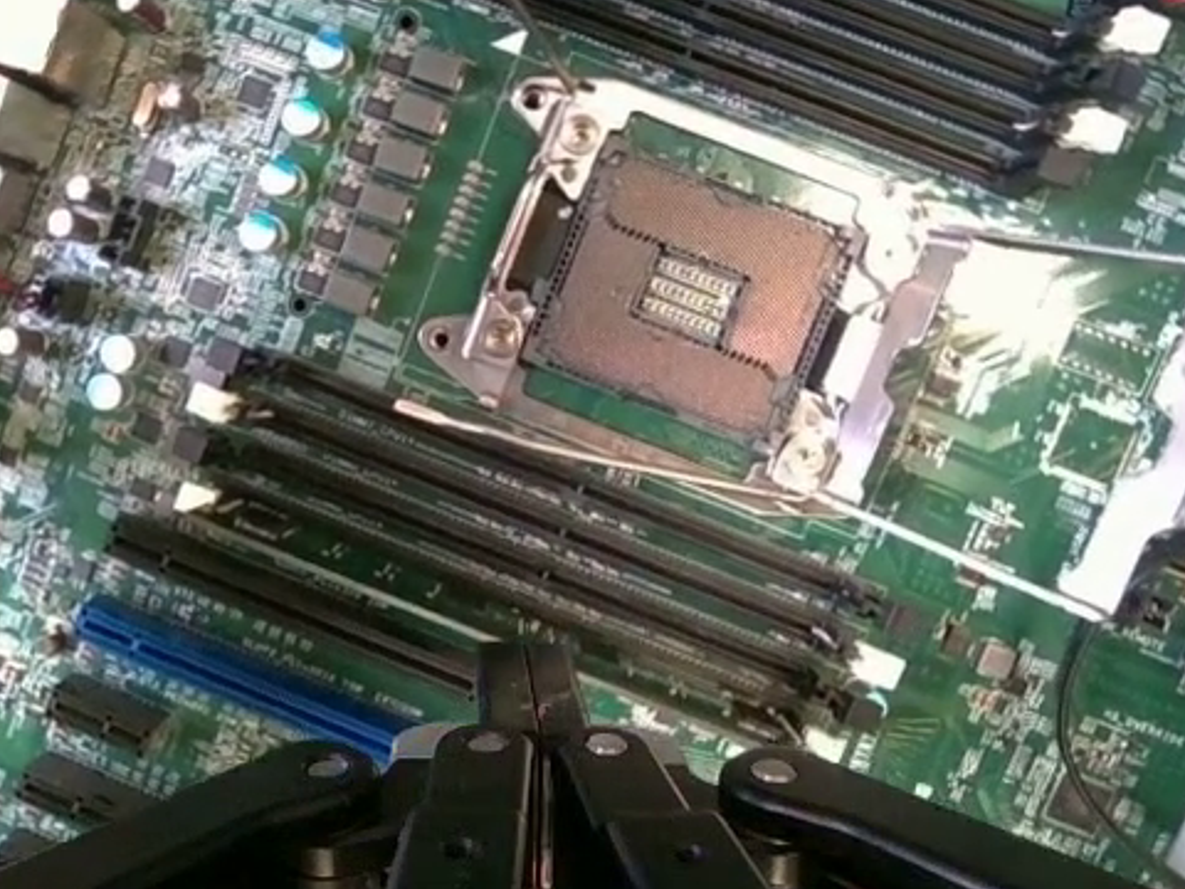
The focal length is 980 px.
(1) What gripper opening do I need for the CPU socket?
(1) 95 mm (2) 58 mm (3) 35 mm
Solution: 2
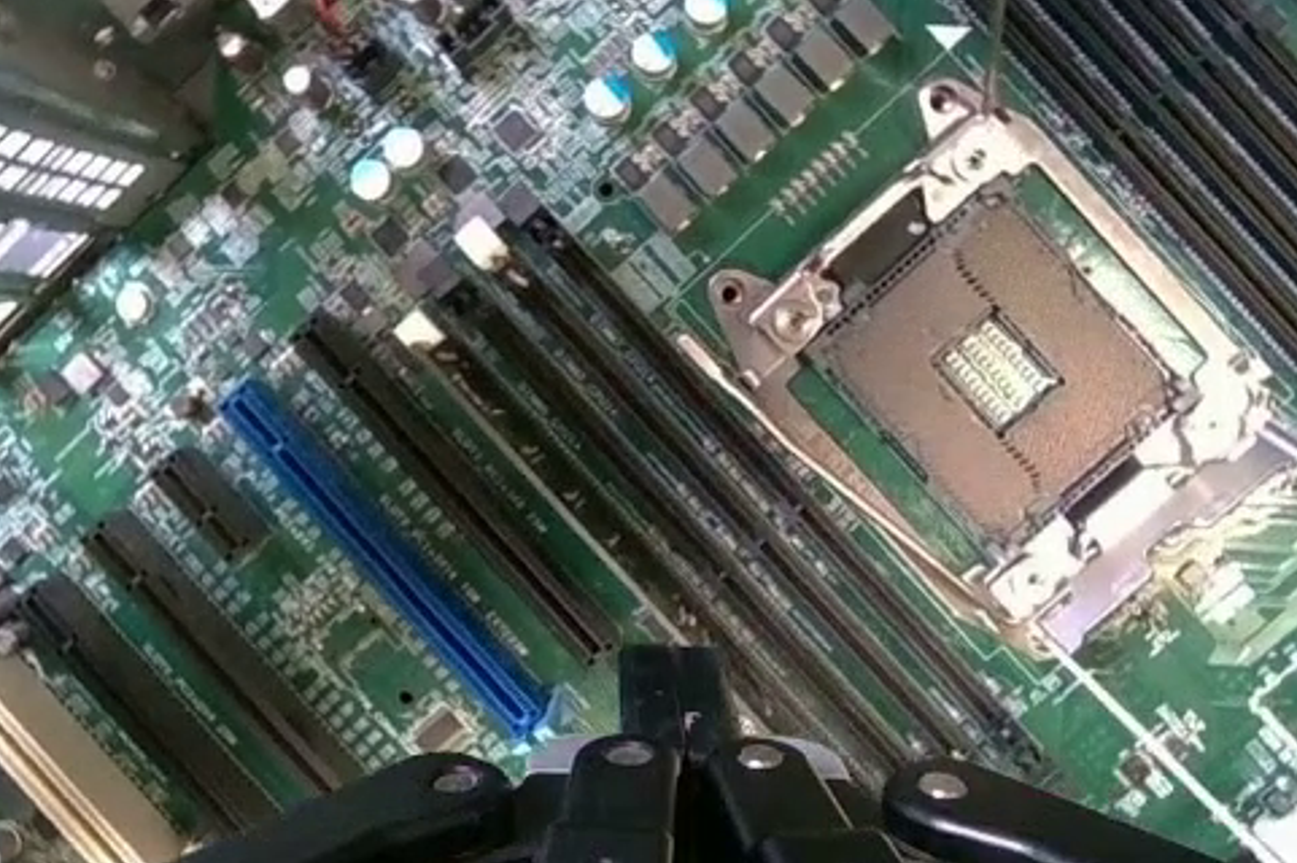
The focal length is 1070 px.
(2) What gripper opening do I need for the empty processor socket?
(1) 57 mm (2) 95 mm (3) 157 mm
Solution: 1
